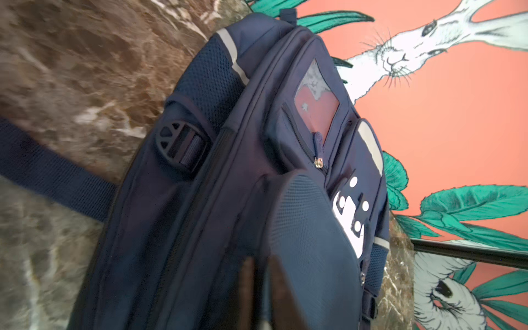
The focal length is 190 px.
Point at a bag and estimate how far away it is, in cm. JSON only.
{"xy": [275, 154], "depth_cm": 14.3}
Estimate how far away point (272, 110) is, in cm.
14.0
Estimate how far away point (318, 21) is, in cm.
27.7
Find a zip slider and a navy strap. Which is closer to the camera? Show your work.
Zip slider: at (318, 136), depth ≈ 19.6 cm
Navy strap: at (76, 196), depth ≈ 12.2 cm
Comparison: 12.2 < 19.6
Answer: navy strap
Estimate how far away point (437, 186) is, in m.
0.445
